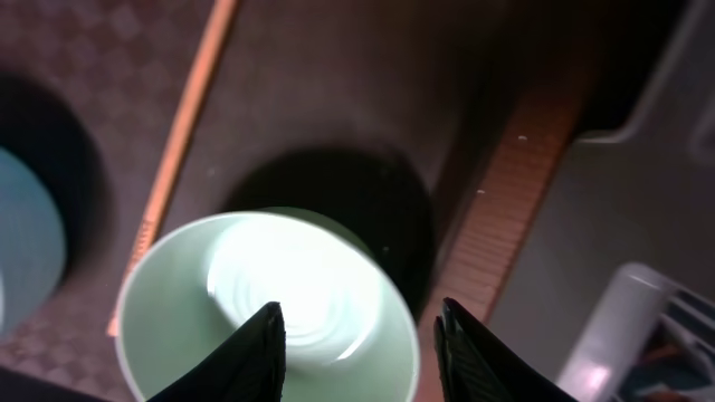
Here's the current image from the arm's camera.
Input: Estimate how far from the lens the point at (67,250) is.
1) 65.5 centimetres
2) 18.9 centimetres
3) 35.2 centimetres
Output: 2)
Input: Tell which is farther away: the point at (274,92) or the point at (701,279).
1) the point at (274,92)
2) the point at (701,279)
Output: 1)
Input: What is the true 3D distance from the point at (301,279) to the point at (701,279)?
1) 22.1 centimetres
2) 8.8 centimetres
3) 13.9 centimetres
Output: 3)
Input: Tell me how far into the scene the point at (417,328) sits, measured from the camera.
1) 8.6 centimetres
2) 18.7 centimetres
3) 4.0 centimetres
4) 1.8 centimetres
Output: 2)
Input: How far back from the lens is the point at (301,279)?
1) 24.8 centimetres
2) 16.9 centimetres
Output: 2)
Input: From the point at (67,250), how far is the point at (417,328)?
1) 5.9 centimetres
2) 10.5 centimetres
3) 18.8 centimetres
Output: 3)
